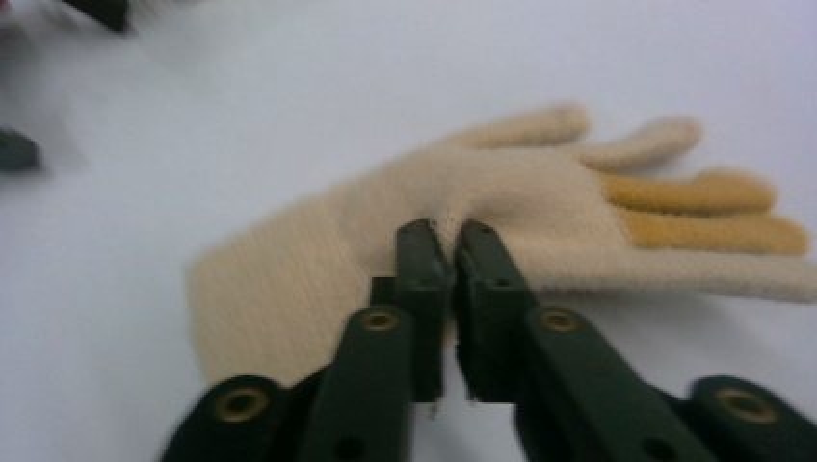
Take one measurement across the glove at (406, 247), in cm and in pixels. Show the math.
Actual span ≈ 19.6 cm
Edge pixels: (190, 282), (772, 190)
Span in the image = √((772 - 190)² + (282 - 190)²) = 589 px
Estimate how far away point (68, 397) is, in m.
0.14
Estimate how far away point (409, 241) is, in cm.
9.8
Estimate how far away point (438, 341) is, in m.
0.08
